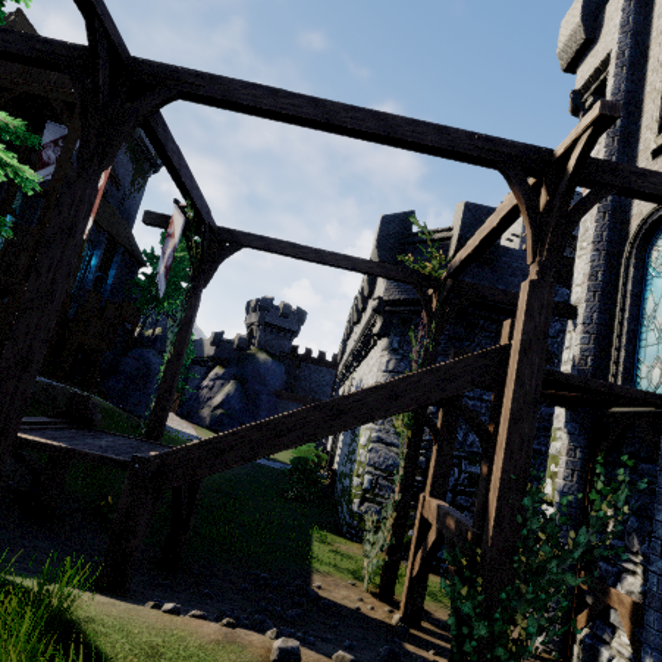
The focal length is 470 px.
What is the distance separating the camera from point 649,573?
694 cm

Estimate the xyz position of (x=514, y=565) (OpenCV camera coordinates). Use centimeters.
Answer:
(210, 270, 537)

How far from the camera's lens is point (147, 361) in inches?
1502

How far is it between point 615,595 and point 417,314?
1024 cm

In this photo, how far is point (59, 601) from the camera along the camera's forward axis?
408 centimetres

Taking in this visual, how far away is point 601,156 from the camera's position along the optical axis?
37.3 feet

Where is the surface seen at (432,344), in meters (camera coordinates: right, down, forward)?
(2.52, 0.33, 11.72)

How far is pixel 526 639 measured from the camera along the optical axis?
5269mm

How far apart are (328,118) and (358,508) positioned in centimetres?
1323

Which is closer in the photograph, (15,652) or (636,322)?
(15,652)

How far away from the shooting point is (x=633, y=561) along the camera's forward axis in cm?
819

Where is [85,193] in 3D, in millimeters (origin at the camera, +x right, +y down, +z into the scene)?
(-3151, -1772, 6043)

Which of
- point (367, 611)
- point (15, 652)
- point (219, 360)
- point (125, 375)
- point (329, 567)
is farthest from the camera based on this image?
point (219, 360)

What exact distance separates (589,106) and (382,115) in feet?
33.0

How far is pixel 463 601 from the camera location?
5370mm

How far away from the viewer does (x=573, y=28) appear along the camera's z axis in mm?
13931

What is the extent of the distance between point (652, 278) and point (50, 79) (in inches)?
884

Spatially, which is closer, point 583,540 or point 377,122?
point 583,540

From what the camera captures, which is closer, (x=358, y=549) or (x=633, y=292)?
(x=633, y=292)

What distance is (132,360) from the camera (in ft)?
122

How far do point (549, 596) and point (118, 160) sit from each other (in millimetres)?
46570

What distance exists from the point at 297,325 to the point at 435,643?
55661 millimetres

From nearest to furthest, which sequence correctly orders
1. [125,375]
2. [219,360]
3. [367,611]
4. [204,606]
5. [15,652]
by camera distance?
[15,652]
[204,606]
[367,611]
[125,375]
[219,360]
